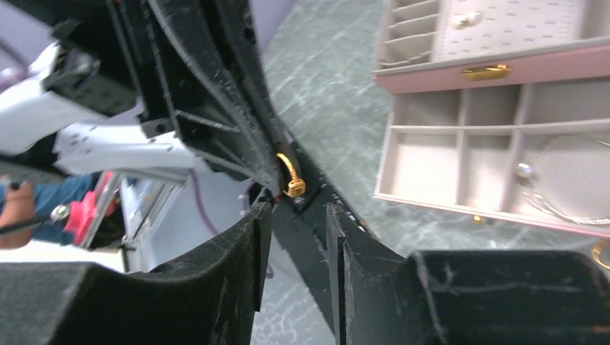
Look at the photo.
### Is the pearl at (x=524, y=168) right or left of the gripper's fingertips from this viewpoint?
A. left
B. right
B

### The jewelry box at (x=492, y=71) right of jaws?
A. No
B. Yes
B

